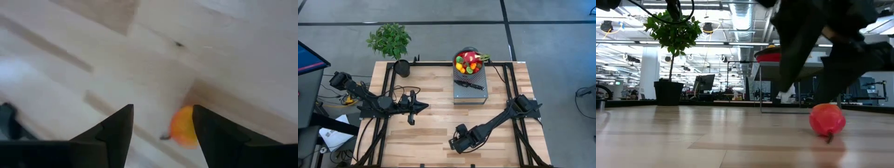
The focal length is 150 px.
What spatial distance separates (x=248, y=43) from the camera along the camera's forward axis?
0.11 m

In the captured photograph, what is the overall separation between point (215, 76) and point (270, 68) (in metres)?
0.04

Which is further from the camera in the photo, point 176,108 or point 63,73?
point 63,73

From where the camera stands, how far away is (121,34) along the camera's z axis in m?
0.15

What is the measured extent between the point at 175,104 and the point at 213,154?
6.6cm

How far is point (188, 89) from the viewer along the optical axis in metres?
0.13

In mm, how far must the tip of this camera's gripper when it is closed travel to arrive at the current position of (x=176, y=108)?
34

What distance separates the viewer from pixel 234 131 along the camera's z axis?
0.07 m

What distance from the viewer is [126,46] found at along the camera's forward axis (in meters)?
0.15

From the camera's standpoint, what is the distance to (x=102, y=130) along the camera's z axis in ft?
0.22

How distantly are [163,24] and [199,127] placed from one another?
0.09 meters

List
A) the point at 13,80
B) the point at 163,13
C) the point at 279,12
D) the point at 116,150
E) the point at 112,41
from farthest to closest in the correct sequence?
1. the point at 13,80
2. the point at 112,41
3. the point at 163,13
4. the point at 279,12
5. the point at 116,150

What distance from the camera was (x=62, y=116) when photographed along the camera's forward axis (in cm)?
20.3

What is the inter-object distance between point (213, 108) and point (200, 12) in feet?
0.26

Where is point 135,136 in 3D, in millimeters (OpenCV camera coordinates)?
(-14, 56, 163)

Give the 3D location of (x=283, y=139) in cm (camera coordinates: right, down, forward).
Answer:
(10.0, 4.1, 11.2)

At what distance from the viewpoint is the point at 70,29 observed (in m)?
0.17

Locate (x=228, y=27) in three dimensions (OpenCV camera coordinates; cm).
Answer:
(6.0, -4.3, 11.2)

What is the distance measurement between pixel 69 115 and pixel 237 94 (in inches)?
7.65

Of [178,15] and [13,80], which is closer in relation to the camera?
[178,15]

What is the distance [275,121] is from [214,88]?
0.05 m

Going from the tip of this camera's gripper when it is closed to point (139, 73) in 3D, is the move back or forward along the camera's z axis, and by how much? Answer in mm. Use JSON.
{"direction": "forward", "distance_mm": 38}

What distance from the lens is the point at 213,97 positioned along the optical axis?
0.411 ft

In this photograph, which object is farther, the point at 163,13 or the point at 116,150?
the point at 163,13

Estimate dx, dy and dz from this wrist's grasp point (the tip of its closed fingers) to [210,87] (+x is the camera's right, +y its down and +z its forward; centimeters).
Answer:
(4.0, -1.6, 1.6)

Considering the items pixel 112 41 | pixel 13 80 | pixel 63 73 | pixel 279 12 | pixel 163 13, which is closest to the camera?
pixel 279 12

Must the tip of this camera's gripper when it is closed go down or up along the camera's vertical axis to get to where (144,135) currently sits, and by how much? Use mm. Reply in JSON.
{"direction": "down", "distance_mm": 35}
